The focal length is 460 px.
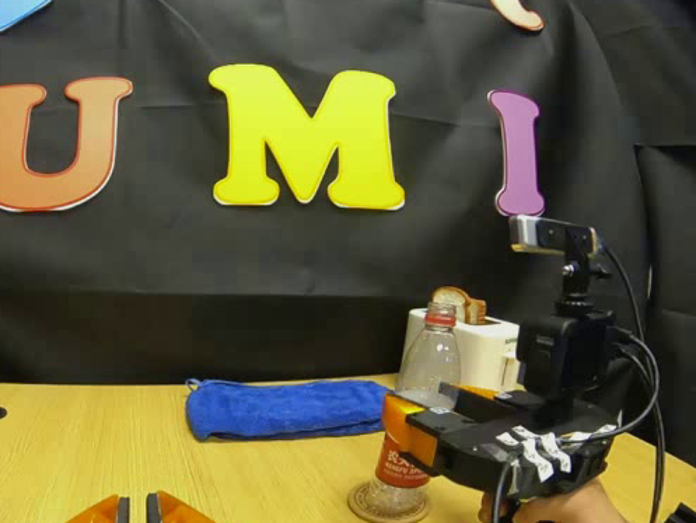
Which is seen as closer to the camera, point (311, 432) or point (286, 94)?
point (311, 432)

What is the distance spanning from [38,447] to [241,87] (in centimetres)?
72.6

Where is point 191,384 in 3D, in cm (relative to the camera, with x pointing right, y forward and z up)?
(-25.5, 68.7, -23.5)

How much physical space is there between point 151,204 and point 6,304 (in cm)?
31.6

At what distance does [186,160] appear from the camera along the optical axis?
2.291ft

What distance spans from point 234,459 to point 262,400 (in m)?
0.136

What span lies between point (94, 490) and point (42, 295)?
41.0 cm

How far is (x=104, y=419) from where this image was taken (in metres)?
0.499

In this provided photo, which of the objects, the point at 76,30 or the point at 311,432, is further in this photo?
the point at 76,30

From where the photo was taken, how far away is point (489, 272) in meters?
0.883

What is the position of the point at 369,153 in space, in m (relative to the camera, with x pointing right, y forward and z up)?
(0.051, 0.801, 0.217)

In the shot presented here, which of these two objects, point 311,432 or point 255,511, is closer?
point 255,511

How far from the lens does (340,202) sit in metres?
0.777

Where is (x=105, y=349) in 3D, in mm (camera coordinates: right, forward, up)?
(-387, 630, -162)

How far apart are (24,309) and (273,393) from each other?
437mm

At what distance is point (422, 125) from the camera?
84.3 cm

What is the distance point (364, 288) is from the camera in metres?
0.782

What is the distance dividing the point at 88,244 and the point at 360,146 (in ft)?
1.681

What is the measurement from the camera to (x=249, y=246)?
2.357 ft

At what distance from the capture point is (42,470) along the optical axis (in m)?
0.339

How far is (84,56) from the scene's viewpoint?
0.663m

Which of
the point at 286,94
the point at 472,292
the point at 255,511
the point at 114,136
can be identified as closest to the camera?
the point at 255,511

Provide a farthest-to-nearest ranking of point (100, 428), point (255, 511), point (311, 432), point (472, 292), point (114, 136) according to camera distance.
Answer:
point (472, 292), point (114, 136), point (311, 432), point (100, 428), point (255, 511)
